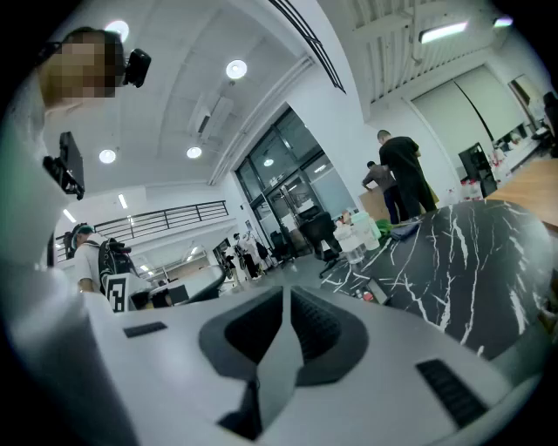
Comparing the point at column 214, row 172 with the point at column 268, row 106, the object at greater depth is the point at column 214, row 172.
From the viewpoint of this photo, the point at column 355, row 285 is 0.40 metres away.
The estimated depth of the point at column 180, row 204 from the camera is 4.17 metres.
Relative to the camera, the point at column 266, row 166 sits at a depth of 4.48 metres.
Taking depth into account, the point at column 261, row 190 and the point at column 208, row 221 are 2.38 metres apart.
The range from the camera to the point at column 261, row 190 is 4.61 metres.
